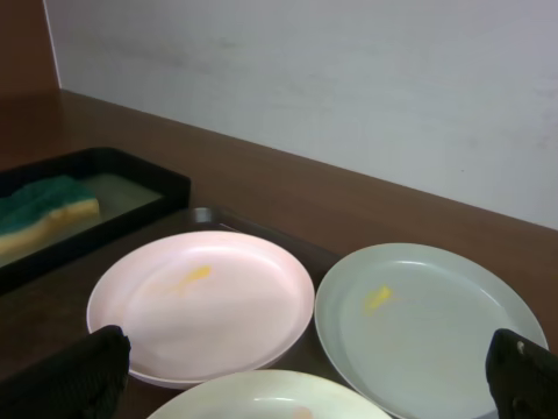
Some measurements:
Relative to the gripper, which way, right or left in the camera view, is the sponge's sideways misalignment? left
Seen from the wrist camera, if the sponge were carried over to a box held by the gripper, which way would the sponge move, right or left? right
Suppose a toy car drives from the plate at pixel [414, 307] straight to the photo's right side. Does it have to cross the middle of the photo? no
